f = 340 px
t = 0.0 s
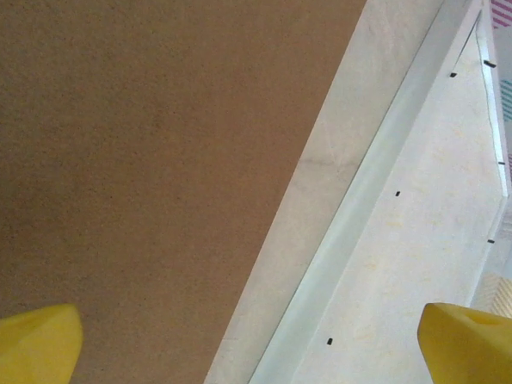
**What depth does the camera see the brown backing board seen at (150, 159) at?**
13.5 cm.

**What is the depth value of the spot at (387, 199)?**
28.5 cm.

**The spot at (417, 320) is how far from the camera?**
39.1 cm.

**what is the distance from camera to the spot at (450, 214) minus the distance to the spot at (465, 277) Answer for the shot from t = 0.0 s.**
-9.7 cm.

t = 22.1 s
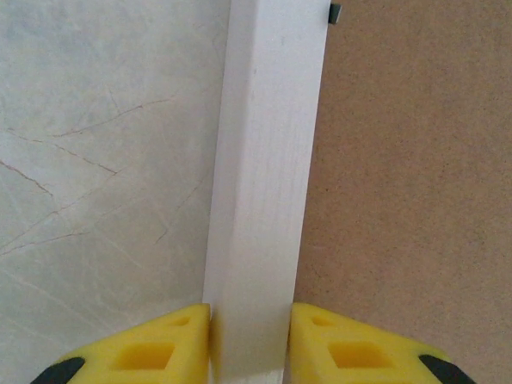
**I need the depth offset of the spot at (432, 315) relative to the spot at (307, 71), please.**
5.4 cm.

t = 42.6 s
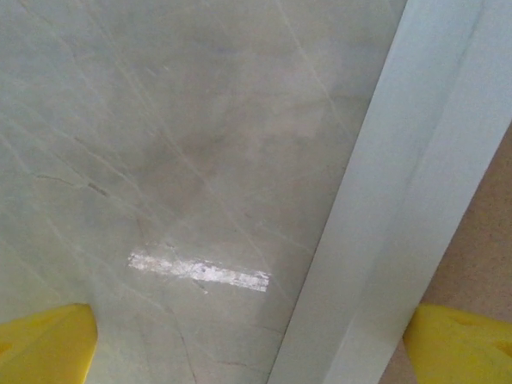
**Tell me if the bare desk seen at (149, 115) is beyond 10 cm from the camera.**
No.

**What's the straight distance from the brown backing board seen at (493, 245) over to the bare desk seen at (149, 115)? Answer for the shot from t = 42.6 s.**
12.0 cm.

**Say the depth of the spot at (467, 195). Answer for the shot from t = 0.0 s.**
44.3 cm.

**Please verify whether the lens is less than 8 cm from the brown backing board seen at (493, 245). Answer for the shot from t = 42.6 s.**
No.

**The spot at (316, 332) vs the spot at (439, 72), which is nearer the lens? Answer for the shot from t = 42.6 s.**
The spot at (439, 72).

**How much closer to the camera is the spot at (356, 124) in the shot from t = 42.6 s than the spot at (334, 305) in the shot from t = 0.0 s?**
16.3 cm.

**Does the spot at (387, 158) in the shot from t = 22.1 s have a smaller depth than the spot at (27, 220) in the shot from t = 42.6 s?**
No.

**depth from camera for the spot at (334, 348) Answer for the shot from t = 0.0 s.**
26.8 cm.

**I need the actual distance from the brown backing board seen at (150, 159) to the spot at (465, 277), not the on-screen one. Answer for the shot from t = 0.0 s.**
52.9 cm.

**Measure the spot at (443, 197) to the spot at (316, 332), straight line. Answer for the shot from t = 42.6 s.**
5.1 cm.

